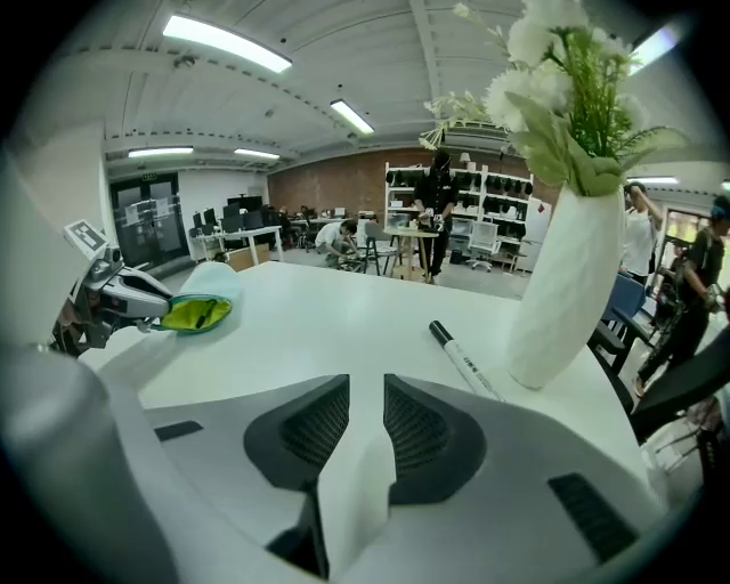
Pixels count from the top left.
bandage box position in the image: No bandage box in this image.
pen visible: True.
